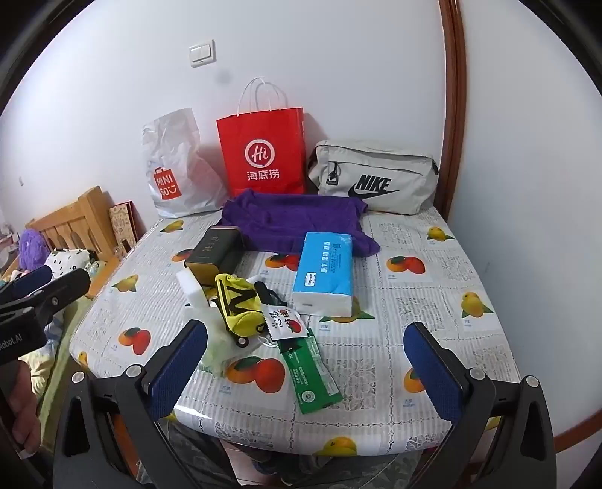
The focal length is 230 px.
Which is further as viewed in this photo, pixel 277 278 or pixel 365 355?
pixel 277 278

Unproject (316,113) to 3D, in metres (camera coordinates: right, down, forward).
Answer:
(0.031, -0.439, 0.616)

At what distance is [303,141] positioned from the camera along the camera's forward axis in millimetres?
616

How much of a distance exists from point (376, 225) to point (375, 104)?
15.66 inches

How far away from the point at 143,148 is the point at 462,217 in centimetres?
101.7

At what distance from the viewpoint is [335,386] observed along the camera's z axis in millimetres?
265

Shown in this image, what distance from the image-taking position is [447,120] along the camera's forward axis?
1.871 feet

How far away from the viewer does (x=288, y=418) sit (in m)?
0.234

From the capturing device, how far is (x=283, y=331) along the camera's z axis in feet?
1.011

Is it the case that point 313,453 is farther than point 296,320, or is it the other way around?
point 296,320

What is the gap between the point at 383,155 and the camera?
562mm

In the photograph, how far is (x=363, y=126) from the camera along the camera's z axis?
63.6cm

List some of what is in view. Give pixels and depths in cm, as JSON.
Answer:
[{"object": "worktop", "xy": [433, 301], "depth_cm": 36.6}]

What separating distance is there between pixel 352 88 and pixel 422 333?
722 millimetres

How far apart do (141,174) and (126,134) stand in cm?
19.1

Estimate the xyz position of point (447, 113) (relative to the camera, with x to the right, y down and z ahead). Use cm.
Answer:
(47.2, -47.5, 56.0)

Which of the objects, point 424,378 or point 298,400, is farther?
point 298,400

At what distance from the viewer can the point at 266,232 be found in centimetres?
54.1
